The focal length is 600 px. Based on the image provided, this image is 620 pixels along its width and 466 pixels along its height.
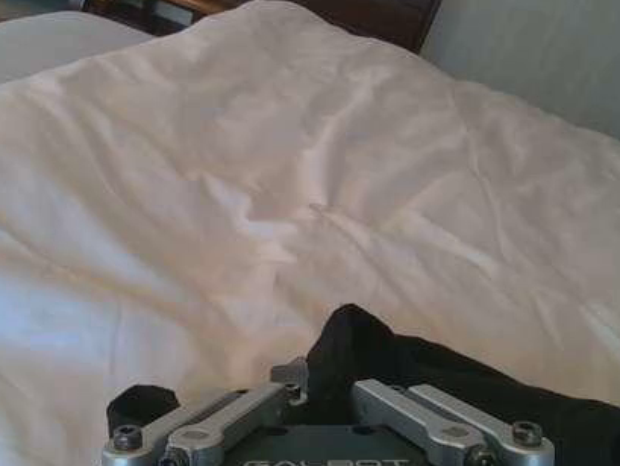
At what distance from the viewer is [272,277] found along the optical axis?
38.6 centimetres

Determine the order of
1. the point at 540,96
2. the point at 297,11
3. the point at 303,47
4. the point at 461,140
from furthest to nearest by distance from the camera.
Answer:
1. the point at 540,96
2. the point at 297,11
3. the point at 303,47
4. the point at 461,140

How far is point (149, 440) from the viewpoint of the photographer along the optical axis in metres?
0.139

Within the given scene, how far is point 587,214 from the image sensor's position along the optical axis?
79.6 centimetres

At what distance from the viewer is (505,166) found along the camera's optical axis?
86.3 cm

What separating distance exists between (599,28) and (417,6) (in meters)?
1.102

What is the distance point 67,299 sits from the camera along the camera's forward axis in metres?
0.291

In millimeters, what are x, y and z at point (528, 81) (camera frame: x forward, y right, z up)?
(3411, 1214, 847)

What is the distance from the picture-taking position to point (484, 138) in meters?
0.950

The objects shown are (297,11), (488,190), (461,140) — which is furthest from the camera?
(297,11)

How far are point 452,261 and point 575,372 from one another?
0.404ft

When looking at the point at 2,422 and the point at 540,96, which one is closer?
the point at 2,422

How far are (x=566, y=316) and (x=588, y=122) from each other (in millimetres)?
3344

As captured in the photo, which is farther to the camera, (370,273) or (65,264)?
(370,273)

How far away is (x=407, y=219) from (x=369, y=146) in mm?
183

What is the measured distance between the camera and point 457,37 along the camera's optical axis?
335.2cm

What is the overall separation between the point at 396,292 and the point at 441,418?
0.264 metres

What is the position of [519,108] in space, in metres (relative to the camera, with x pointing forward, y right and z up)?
(1.367, 0.466, 0.279)

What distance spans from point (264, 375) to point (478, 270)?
10.14 inches

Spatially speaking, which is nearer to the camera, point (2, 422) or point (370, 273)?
point (2, 422)

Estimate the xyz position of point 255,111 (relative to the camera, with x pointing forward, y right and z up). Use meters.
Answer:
(0.675, -0.062, 0.137)

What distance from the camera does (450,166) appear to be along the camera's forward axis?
74.8cm

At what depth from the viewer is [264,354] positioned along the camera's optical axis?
321 mm
